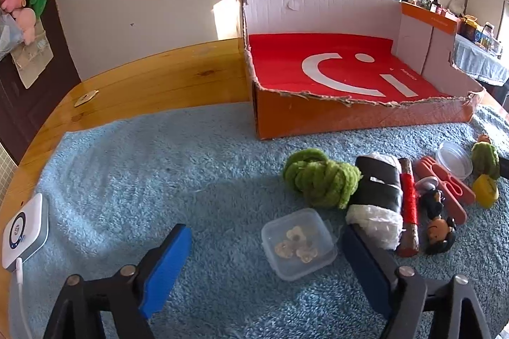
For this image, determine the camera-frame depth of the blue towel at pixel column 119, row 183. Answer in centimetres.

14.7 cm

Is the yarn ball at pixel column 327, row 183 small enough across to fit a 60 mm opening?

yep

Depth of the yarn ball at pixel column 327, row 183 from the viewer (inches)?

4.4 in

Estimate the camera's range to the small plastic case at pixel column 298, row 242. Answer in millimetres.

117 mm

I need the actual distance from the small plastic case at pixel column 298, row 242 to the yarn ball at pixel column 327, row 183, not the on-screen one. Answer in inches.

1.5 in

